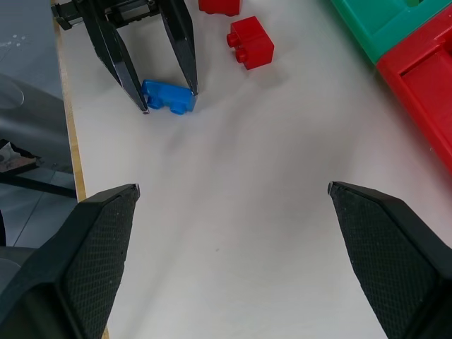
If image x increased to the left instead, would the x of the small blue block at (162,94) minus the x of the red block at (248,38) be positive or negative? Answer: positive
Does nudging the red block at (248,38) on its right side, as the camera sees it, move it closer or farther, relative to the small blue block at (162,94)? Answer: closer
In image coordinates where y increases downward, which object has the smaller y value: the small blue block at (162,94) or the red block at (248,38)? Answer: the red block
